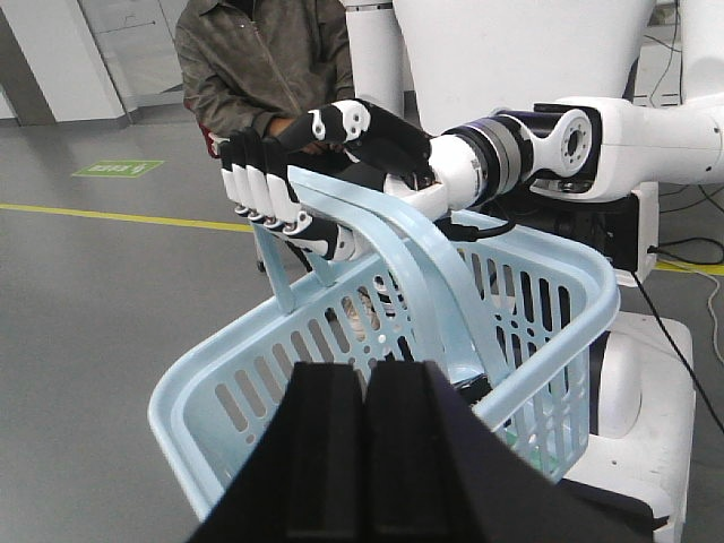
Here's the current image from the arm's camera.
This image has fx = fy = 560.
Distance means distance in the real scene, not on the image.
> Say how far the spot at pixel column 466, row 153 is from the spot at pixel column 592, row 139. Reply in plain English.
Straight-line distance, the spot at pixel column 466, row 153 to the spot at pixel column 592, row 139: 5.1 in.
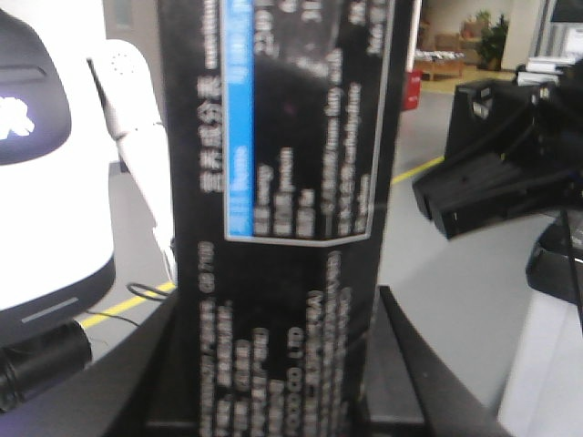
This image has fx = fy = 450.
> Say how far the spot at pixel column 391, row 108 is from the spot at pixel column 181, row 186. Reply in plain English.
Straight-line distance, the spot at pixel column 391, row 108 to the spot at pixel column 181, row 186: 1.3 in.
